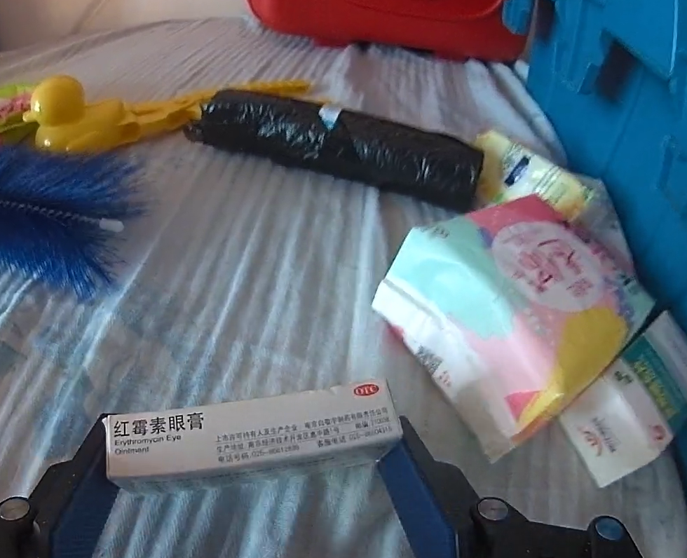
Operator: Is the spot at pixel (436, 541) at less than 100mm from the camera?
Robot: Yes
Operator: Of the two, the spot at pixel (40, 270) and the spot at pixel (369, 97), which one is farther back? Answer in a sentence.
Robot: The spot at pixel (369, 97) is the more distant one.
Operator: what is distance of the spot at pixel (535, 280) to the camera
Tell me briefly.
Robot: 134mm from the camera.
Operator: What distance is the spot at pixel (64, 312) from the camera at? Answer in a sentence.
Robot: Its depth is about 148mm.
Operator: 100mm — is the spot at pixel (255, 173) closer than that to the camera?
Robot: No
